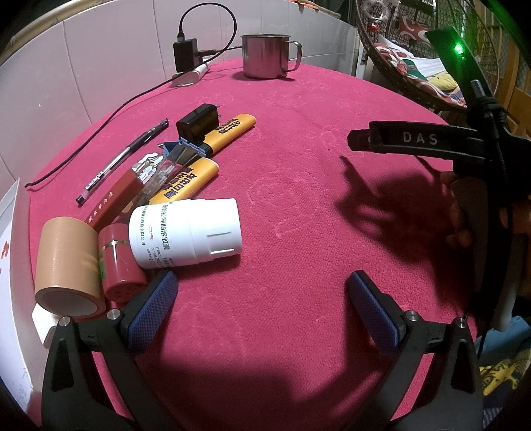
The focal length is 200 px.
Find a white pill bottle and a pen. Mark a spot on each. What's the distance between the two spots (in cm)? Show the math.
White pill bottle: pixel (186, 232), depth: about 9.4 cm
Pen: pixel (123, 159), depth: about 17.7 cm
Gap in the image plane: about 13.3 cm
Depth gap = 17.7 - 9.4 = 8.3 cm
Total distance = sqrt(gap in the image plane^2 + depth gap^2) = sqrt(13.3^2 + 8.3^2) = 15.7 cm
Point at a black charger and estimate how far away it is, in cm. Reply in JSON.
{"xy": [184, 53], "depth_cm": 26.3}
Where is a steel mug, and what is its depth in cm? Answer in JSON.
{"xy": [265, 56], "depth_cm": 27.6}
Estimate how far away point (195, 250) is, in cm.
9.6
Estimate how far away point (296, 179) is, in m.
0.16
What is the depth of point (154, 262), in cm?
9.4
